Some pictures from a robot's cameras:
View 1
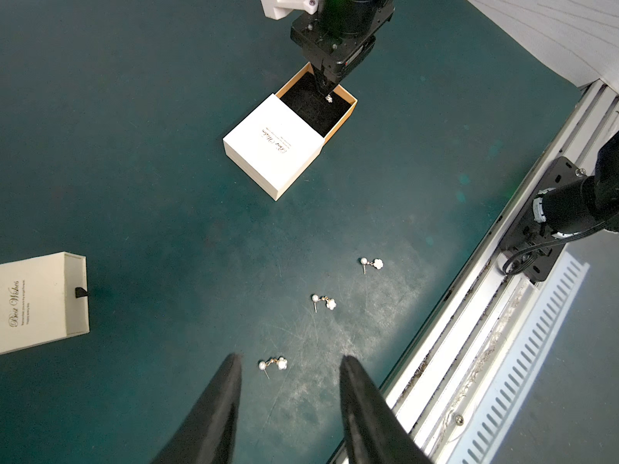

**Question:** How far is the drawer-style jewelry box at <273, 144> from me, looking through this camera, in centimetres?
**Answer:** About 31.6 centimeters

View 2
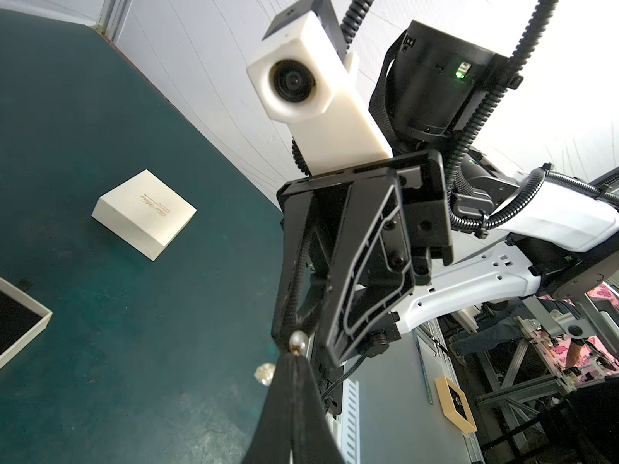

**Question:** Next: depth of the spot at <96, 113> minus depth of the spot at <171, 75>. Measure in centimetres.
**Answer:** About -19.1 centimeters

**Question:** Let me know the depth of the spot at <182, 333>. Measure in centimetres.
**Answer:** About 31.1 centimeters

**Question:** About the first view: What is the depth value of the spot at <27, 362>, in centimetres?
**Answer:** About 24.9 centimeters

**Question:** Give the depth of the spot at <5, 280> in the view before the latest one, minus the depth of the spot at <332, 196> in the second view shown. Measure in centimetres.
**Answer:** 9.2 centimeters

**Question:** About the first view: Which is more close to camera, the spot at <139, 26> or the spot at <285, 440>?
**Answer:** The spot at <285, 440>

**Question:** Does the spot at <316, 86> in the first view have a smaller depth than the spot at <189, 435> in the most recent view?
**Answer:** No

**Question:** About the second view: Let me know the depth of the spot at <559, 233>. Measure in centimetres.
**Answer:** About 33.3 centimeters

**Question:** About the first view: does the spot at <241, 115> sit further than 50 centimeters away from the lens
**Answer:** No

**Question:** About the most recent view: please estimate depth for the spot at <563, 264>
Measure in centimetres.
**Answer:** About 37.8 centimeters

